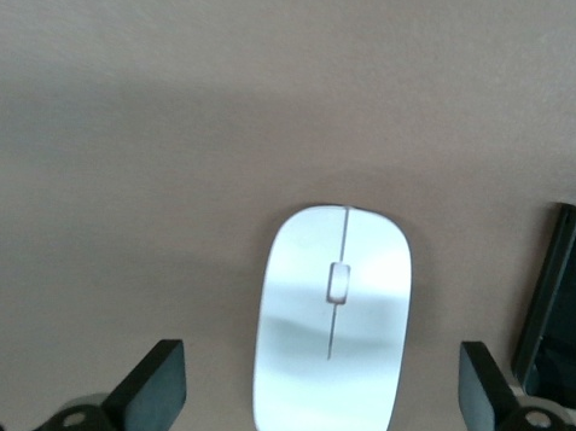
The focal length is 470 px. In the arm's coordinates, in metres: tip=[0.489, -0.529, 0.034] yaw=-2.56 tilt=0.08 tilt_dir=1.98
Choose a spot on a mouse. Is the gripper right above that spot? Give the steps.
Mouse: at (338, 273)
Where the gripper would land: (324, 351)
Error right in the picture ≈ 0.005 m
Error up in the picture ≈ 0.030 m
Picture right, in the arm's axes = (cos(yaw), sin(yaw)) = (cos(-2.56), sin(-2.56)) = (-0.836, -0.549)
Picture up, in the arm's axes = (-sin(yaw), cos(yaw)) = (0.549, -0.836)
Move = error right * picture right + error up * picture up = 0.005 * (-0.836, -0.549) + 0.030 * (0.549, -0.836) = (0.012, -0.028) m
Goal = tip + move = (0.489, -0.529) + (0.012, -0.028) = (0.501, -0.557) m
Length of the move = sqrt(0.012^2 + (-0.028)^2) = 0.030 m
Lined up (within 0.02 m)? 0.030 >= 0.02, so no
